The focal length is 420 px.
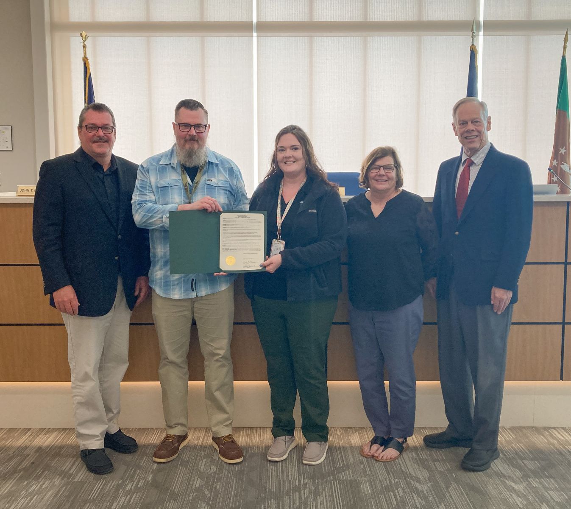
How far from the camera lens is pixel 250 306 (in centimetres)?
247

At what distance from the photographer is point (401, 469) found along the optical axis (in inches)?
80.6

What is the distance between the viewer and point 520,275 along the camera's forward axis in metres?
2.46

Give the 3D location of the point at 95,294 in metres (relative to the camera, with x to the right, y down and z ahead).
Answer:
(-0.90, 0.19, 1.98)

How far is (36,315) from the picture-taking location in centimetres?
248

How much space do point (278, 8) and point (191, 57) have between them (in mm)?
1195

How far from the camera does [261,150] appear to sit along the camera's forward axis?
5148mm

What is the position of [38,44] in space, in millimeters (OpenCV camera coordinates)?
(-2862, -2427, 4836)

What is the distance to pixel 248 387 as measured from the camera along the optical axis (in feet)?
8.25

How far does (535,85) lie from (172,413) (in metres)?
5.48

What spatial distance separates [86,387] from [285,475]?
41.7 inches

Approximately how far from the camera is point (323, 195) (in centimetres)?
203

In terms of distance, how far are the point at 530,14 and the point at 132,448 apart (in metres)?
6.12

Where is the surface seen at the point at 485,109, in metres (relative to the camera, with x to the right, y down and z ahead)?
(0.98, -0.71, 2.05)

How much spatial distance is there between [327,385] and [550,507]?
3.57ft

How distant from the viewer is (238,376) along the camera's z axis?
2.52 metres

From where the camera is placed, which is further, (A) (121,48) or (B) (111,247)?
(A) (121,48)

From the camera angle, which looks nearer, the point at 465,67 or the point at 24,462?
the point at 24,462

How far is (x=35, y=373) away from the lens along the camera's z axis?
2.52m

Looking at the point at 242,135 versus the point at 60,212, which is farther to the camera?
the point at 242,135

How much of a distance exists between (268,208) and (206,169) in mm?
373
